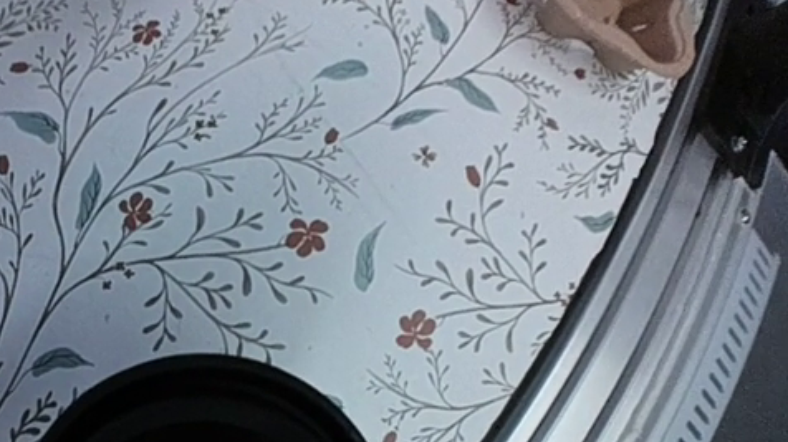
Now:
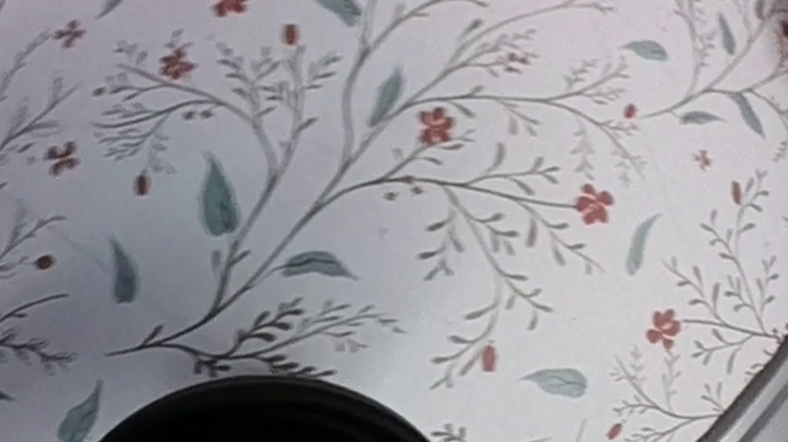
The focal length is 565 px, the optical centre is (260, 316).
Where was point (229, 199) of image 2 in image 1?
out of view
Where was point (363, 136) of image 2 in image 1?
[75, 239]
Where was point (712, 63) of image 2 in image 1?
[422, 59]
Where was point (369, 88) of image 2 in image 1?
[74, 194]
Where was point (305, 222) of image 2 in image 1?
[41, 326]
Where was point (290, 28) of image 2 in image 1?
[2, 159]
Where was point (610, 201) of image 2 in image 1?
[323, 228]
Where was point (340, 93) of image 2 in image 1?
[51, 206]
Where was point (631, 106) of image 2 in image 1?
[332, 131]
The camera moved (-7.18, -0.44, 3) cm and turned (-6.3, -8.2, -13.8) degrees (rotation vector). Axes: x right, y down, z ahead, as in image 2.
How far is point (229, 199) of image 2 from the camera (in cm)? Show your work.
Match in image 1: out of view, so can't triangulate
Estimated depth ~ 20.7 cm
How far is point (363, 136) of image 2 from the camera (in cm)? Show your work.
Match in image 1: (75, 239)
Lens distortion: too large to triangulate
Estimated depth ~ 20.3 cm
